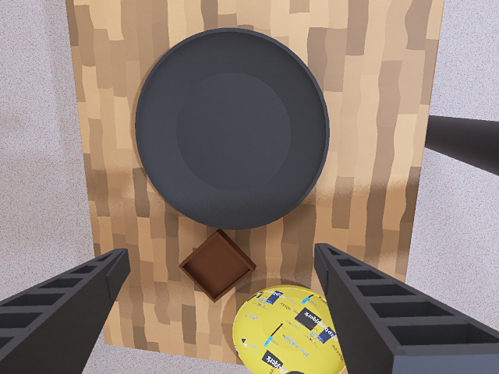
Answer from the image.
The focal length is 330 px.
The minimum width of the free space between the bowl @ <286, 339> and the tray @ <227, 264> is 0.028 m.
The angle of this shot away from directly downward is 18 deg.
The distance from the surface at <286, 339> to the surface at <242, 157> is 0.298 m.
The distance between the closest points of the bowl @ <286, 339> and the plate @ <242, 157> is 0.089 m.
